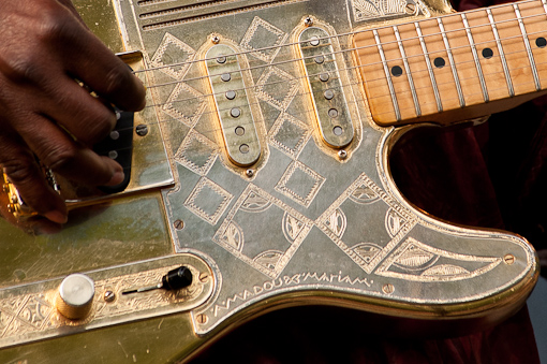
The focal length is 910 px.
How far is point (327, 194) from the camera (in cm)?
51.6
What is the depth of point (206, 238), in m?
0.51
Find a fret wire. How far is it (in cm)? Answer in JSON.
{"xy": [408, 71], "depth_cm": 53.4}
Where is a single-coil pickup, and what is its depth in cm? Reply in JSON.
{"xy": [233, 105], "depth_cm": 52.5}
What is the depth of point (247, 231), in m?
0.51
